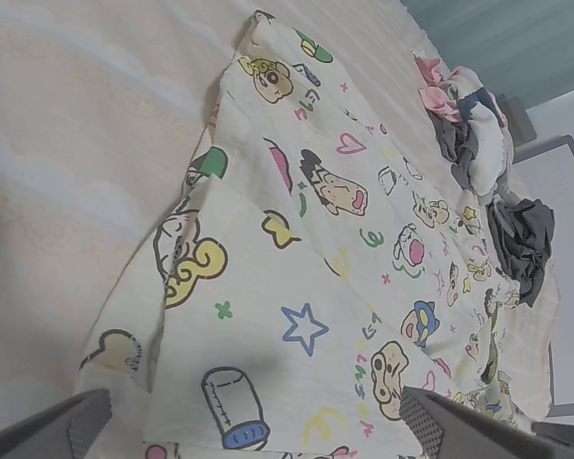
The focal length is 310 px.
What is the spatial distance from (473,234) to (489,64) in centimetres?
171.7

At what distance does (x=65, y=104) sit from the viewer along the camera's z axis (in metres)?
0.110

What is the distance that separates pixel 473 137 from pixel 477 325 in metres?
0.352

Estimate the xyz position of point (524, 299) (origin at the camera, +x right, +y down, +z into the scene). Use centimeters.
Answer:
(61.9, 17.2, 68.2)

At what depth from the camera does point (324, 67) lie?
256 mm

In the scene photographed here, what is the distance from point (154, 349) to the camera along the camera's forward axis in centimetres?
10.7

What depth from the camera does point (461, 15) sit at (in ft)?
4.006

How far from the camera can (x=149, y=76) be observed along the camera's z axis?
0.146 metres

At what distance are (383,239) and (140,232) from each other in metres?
0.175

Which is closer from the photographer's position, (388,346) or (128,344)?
(128,344)

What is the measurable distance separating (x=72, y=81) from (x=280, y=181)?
116 millimetres

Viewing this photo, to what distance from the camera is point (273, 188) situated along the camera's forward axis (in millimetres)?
166

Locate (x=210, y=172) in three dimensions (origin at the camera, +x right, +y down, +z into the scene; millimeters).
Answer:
(-38, -29, 153)

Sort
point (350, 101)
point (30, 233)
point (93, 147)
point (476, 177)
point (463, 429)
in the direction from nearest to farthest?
point (463, 429) < point (30, 233) < point (93, 147) < point (350, 101) < point (476, 177)

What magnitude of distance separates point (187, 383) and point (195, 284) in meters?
0.040

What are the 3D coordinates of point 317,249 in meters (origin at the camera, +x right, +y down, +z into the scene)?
(0.018, 0.012, 0.181)

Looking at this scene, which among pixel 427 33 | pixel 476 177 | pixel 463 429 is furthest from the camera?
pixel 427 33

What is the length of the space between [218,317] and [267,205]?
65mm

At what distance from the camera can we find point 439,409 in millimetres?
75

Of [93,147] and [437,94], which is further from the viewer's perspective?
[437,94]

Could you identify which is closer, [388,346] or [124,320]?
[124,320]

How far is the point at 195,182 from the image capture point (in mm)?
146

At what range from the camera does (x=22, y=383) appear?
0.071 meters
